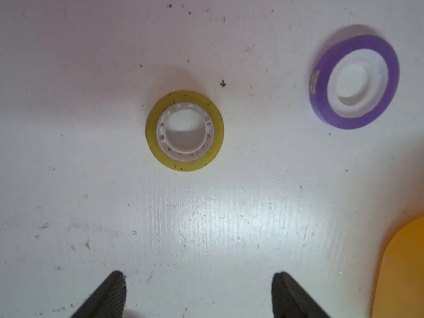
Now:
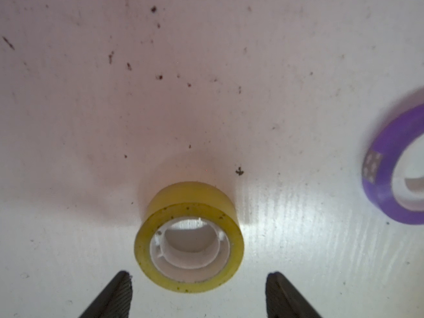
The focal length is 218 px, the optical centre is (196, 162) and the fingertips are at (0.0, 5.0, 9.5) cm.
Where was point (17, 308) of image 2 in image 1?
[41, 201]
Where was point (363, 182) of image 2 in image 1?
[310, 96]
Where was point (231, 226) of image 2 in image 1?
[215, 112]
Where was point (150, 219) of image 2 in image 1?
[158, 103]
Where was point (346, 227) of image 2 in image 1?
[300, 135]
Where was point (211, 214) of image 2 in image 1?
[201, 101]
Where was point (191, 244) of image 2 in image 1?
[185, 144]
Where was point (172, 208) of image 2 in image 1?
[175, 95]
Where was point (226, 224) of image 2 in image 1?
[211, 110]
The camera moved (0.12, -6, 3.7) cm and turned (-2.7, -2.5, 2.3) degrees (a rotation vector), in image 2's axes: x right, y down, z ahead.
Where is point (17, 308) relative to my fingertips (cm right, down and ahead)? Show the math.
In image 1: (41, 201)
Lens distortion: small
With the camera's turn undone = (41, 201) rotated by (2.7, 2.5, -2.3) degrees = (57, 195)
Shift in y = 195 - 308 = -113 px
Pixels from centre = 195 - 162 = 33 px
Depth = (focal length * move down - pixels from centre * move ahead) / shift = (218 * (-6) - 33 * 3.7) / (-113) = (-1308 - 122.1) / (-113) = -1430.1 / (-113) = 12.7 cm
Right of the camera ≈ -10.4 cm
Down from the camera ≈ 8.0 cm
From the fingertips = (right, down, depth) - fingertips = (-10.4, 8.0, 12.7) - (0.0, 5.0, 9.5) = (-10.4, 3.0, 3.2) cm
Would the fingertips close on that exact spot? no
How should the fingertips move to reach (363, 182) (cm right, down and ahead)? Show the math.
In image 1: (310, 96)
Lens distortion: small
With the camera's turn undone = (310, 96) rotated by (2.7, 2.5, -2.3) degrees = (321, 78)
Shift in y = 78 - 182 = -104 px
Pixels from centre = 78 - 162 = -84 px
Depth = (focal length * move down - pixels from centre * move ahead) / shift = (218 * (-6) - (-84) * 3.7) / (-104) = (-1308 - (-310.8)) / (-104) = -997.2 / (-104) = 9.6 cm
Right of the camera = (x - centre x) * depth / focal length = (363 - 196) * 9.6 / 218 = 7.4 cm
Down from the camera = (y - centre y) * depth / focal length = (182 - 162) * 9.6 / 218 = 0.9 cm
From the fingertips = (right, down, depth) - fingertips = (7.4, 0.9, 9.6) - (0.0, 5.0, 9.5) = (7.4, -4.1, 0.1) cm
Would the fingertips close on that exact spot? no
